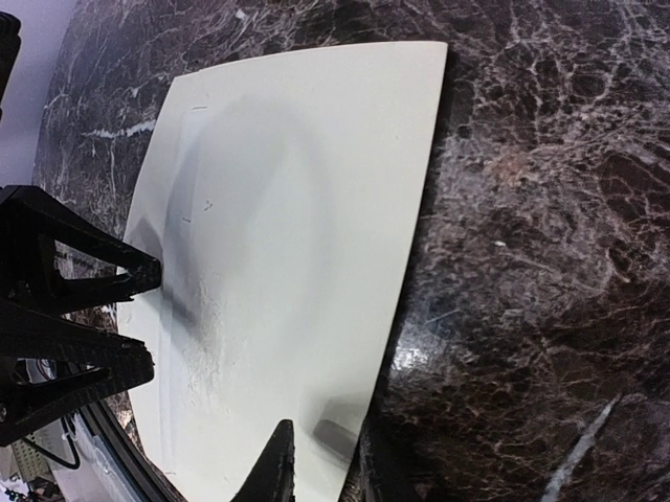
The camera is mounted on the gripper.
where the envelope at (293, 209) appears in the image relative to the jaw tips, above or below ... above
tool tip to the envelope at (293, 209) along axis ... 4.0 centimeters
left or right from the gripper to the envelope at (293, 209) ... left
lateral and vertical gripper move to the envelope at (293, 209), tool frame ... left 1.0 centimeters and up 5.2 centimeters
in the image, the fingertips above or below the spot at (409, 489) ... above
